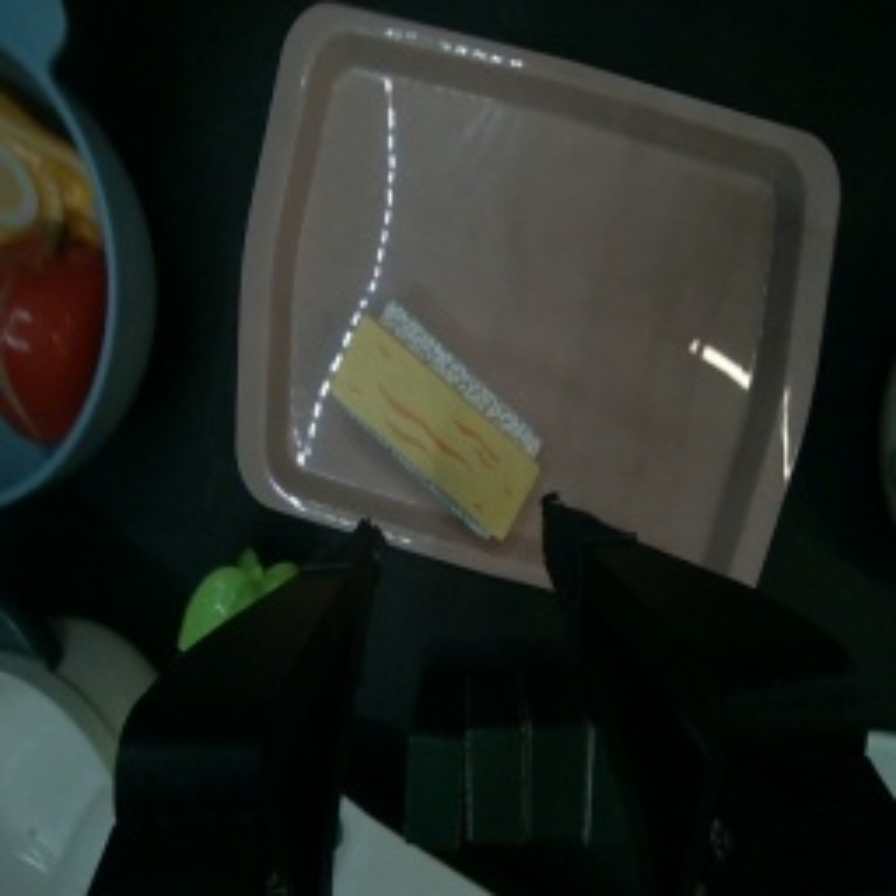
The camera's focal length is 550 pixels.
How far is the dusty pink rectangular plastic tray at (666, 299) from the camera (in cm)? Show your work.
Actual size ≈ 24.1 cm
Edge pixels: (245, 247), (808, 388)
Size in pixels = √((808 - 245)² + (388 - 247)²) = 580 px
Distance from the camera = focal length · actual size / size in pixels = 550 · 24.1 / 580 = 22.9 cm
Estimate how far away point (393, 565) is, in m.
0.250
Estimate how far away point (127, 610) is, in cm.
26.0
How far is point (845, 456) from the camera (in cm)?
23.8
